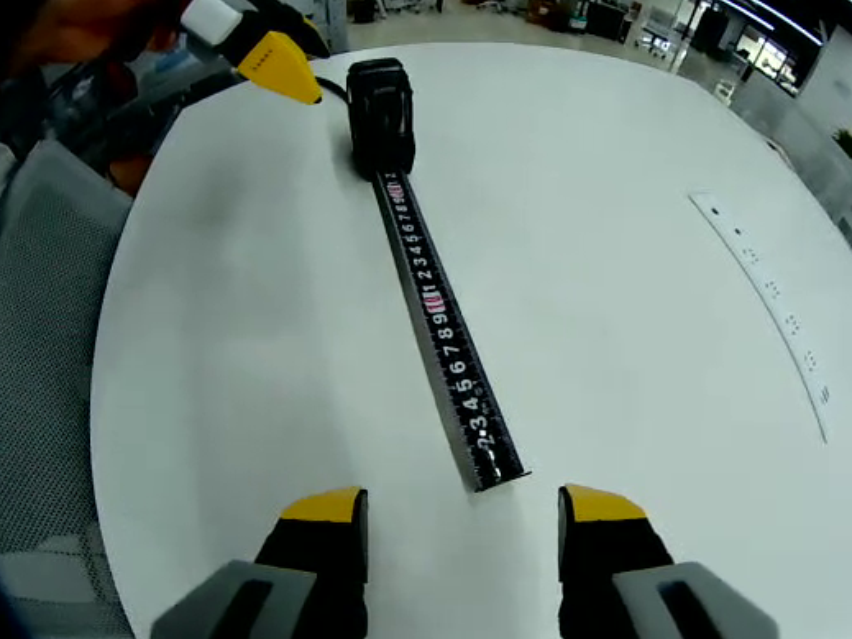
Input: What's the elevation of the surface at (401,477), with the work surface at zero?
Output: Around 0.0 cm
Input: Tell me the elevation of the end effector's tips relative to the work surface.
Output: Around 3.5 cm
